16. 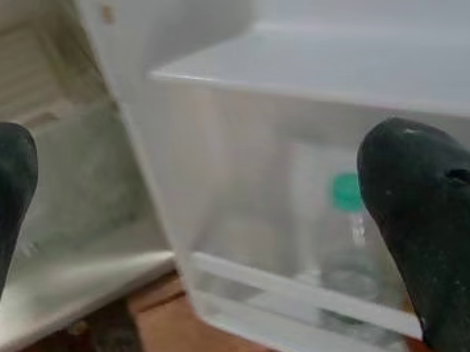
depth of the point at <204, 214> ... 52.2 centimeters
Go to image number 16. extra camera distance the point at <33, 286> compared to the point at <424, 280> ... 63.9 centimeters
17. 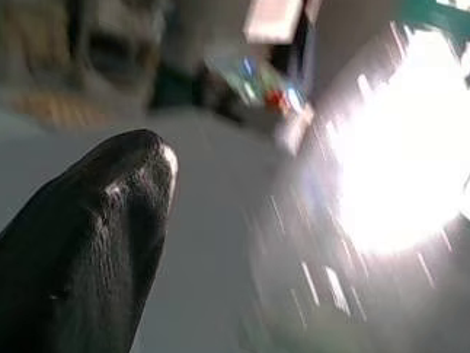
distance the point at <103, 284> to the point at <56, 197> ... 1.2 centimeters
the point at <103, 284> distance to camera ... 7.5 centimeters
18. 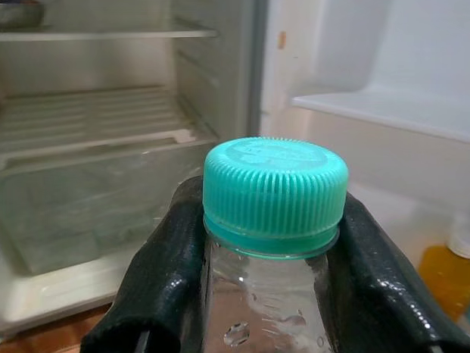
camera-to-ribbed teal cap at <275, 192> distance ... 5.8 centimeters
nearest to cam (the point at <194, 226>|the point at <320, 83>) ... the point at <194, 226>
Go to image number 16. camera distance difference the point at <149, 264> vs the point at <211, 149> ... 25.6 centimeters
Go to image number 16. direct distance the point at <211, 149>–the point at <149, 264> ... 30.9 centimeters
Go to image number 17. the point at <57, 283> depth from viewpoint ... 6.5 centimeters
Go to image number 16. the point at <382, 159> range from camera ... 9.8 centimeters
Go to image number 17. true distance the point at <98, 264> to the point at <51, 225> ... 0.7 centimeters
